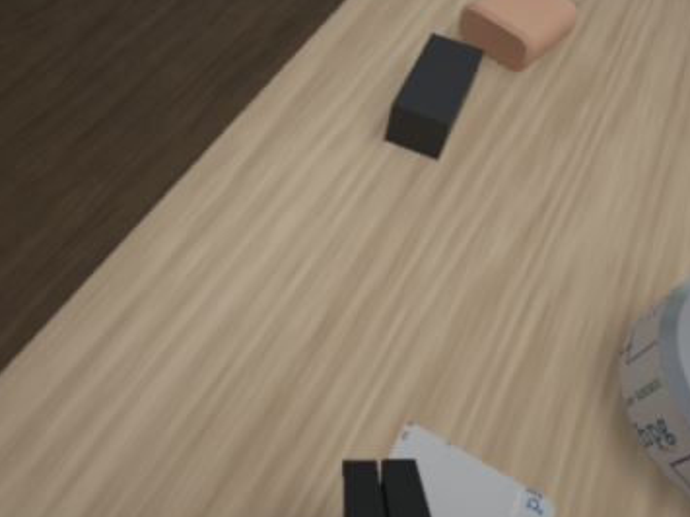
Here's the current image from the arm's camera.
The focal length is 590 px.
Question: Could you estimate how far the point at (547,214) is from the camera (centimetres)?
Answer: 25.9 centimetres.

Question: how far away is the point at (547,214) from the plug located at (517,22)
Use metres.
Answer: 0.103 metres.

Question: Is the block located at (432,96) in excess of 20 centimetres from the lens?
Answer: Yes.

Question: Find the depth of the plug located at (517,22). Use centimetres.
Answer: 29.0 centimetres.

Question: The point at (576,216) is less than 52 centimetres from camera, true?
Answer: Yes.

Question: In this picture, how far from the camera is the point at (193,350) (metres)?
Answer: 0.212 metres.

